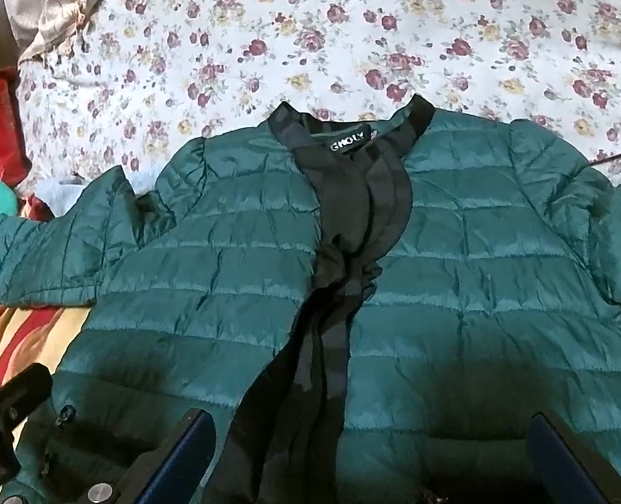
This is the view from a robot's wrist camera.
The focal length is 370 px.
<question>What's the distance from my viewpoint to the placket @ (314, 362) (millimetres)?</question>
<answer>The placket @ (314, 362) sits about 212 mm away.</answer>
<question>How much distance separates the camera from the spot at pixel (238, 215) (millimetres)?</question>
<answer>It's roughly 357 mm from the lens.</answer>
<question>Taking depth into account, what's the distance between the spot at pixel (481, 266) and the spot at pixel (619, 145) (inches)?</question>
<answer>Close to 11.5 in.</answer>
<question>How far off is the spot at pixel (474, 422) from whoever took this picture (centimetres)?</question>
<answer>Roughly 16.2 cm from the viewpoint.</answer>
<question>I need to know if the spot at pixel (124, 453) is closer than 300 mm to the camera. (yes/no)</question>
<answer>Yes.</answer>
